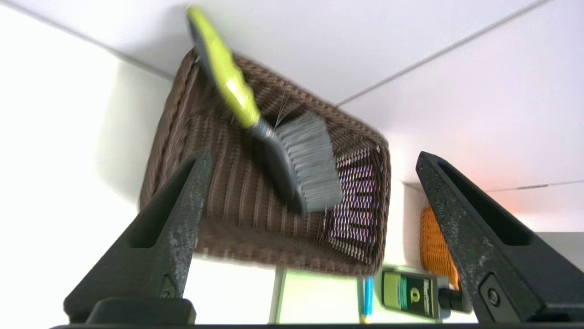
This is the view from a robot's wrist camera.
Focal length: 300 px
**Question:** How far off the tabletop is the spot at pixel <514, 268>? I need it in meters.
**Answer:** 0.333

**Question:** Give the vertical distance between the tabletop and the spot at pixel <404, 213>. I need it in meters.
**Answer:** 0.000

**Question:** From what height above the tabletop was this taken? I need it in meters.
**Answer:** 0.363

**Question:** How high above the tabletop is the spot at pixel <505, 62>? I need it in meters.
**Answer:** 0.278

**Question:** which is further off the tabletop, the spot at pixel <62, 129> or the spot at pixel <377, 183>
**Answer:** spot at pixel <377, 183>

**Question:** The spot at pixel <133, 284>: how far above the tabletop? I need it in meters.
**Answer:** 0.287

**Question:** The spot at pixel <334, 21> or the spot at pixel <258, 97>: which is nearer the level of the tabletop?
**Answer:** spot at pixel <258, 97>

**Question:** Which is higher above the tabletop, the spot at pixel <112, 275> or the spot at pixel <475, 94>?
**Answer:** spot at pixel <112, 275>

